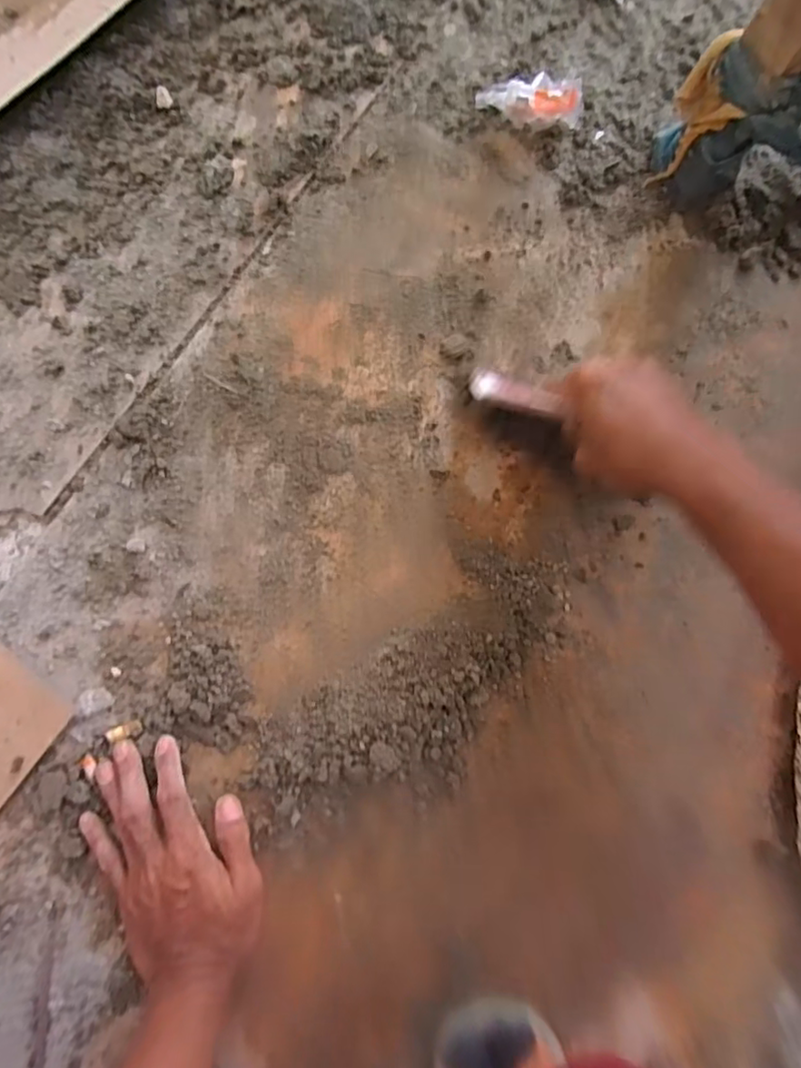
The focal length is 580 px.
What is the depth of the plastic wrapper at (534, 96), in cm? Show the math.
Endpoints: (474, 98), (582, 100)
Real span ~ 10.9 cm
Span in the image = sqrt((582 - 474)**2 + (100 - 98)**2) = 108 px
Distance = focal length * real span / span in the image = 580 * 10.9 / 108 = 58.5 cm
